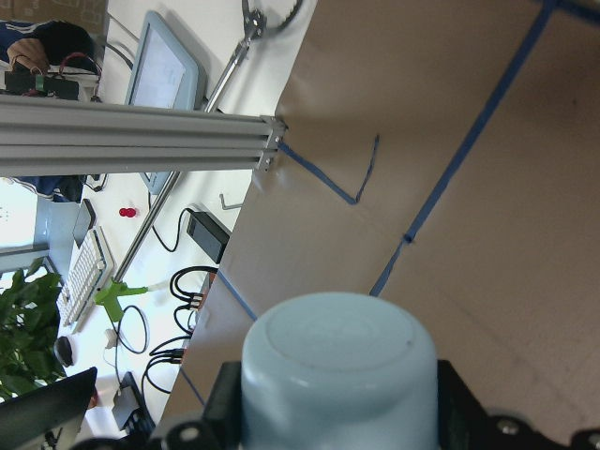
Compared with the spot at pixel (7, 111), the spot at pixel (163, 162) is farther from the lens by 0.123 m.
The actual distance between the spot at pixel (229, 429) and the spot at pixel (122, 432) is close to 1.243 m.
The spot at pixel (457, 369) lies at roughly 0.430 m from the camera.
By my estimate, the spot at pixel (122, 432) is 1.165 m from the camera.
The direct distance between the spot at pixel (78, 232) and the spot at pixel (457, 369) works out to 1.165 m.
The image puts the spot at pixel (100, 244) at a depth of 1.134 m.
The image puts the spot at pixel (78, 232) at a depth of 1.266 m.
